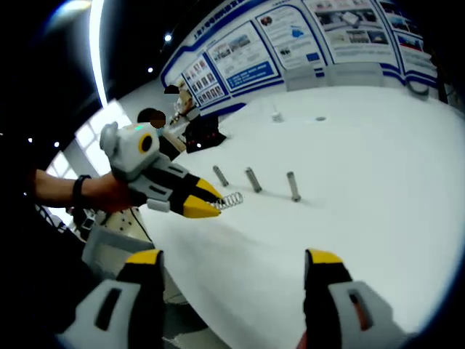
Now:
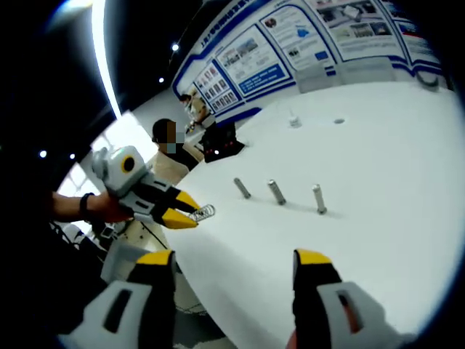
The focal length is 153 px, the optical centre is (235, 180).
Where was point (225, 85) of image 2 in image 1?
[213, 79]
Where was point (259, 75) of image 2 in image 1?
[247, 71]
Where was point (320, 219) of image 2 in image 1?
[294, 206]
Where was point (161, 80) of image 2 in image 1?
[150, 70]
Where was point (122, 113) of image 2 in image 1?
[108, 102]
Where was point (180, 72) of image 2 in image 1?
[170, 63]
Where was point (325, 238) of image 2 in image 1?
[299, 224]
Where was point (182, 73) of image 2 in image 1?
[172, 63]
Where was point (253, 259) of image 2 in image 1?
[228, 243]
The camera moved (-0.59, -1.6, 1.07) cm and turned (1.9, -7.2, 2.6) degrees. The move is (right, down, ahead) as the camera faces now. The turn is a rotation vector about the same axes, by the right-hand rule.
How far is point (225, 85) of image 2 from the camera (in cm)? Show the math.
Match in image 1: (213, 79)
Lens distortion: too large to triangulate
Estimated depth: about 269.1 cm
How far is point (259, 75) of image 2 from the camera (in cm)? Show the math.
Match in image 1: (247, 71)
Lens distortion: too large to triangulate
Estimated depth: about 207.4 cm
